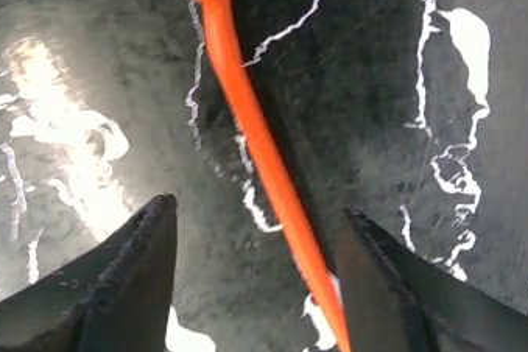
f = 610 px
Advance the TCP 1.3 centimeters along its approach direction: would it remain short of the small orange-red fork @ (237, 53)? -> Yes.
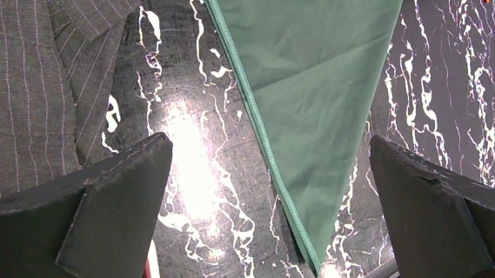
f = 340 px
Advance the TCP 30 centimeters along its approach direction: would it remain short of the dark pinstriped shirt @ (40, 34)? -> No.
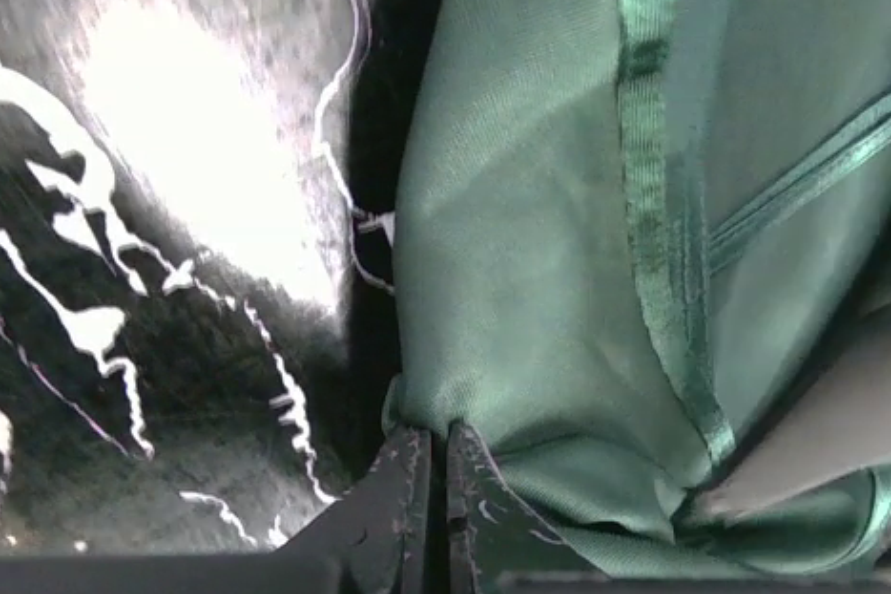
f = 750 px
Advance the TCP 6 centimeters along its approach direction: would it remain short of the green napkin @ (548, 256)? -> No.
